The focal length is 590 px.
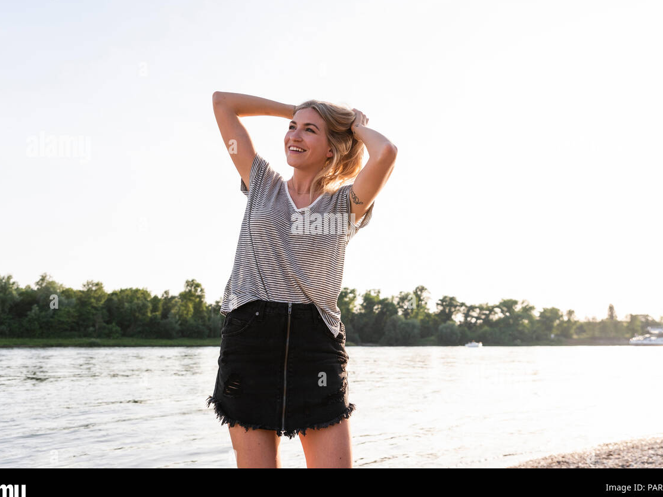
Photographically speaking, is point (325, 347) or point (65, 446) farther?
point (65, 446)

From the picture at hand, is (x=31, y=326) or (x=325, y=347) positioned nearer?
(x=325, y=347)

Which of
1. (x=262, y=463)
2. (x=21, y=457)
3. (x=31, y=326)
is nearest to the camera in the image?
(x=262, y=463)

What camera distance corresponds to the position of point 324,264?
229 cm

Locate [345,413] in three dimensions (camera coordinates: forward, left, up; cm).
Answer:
(226, -5, -63)

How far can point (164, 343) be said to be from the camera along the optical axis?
70577mm

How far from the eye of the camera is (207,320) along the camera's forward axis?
260 feet

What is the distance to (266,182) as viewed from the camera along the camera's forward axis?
2524mm

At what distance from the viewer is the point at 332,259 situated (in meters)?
2.32

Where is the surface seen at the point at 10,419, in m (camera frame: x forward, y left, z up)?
(14.51, 7.93, -4.22)

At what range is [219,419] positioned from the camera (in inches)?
88.8

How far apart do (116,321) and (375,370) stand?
4535 centimetres

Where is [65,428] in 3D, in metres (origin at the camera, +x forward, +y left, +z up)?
(13.32, 6.02, -4.08)

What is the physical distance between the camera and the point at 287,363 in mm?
2210

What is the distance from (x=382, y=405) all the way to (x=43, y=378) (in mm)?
15251

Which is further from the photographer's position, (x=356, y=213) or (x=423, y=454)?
(x=423, y=454)

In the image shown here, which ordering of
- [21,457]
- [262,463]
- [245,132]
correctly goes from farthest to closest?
[21,457] > [245,132] > [262,463]

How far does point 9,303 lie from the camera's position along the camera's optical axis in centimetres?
6214

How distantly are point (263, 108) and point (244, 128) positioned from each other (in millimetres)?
131

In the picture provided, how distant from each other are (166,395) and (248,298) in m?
19.0

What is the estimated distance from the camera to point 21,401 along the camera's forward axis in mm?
17694

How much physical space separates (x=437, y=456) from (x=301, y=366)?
31.1 ft
